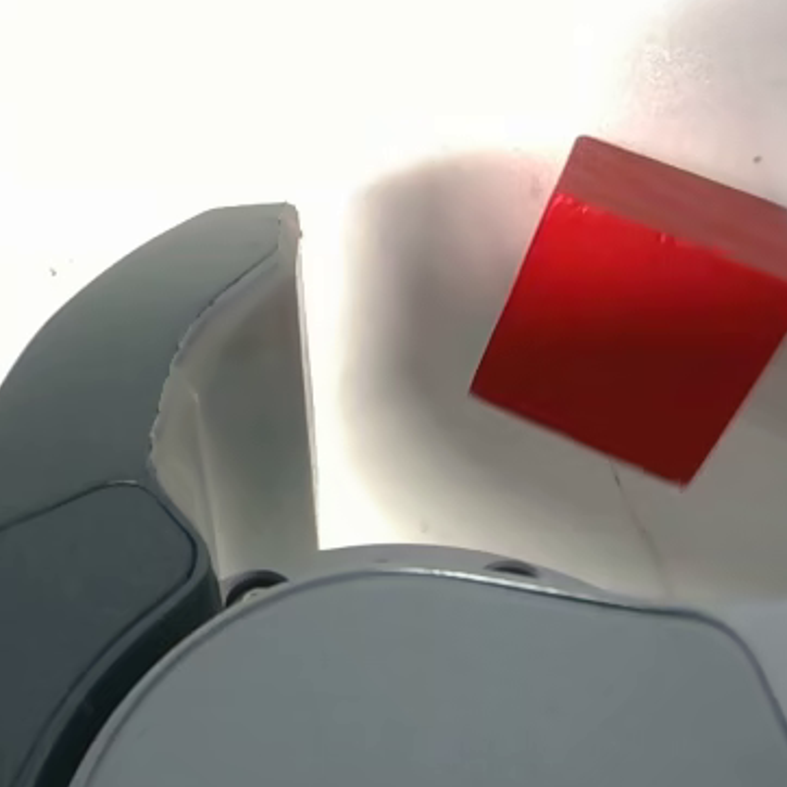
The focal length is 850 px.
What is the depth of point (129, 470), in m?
0.076
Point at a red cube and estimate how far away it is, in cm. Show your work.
Position in the image: (642, 309)
Edges: (524, 258), (768, 363)
Size in pixels = sqrt((768 - 524)**2 + (363 - 258)**2) = 266 px
True size ~ 3.6 cm
Distance = focal length * true size / size in pixels = 850 * 3.6 / 266 = 11.5 cm
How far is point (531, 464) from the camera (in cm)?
19.7
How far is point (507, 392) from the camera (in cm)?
13.1
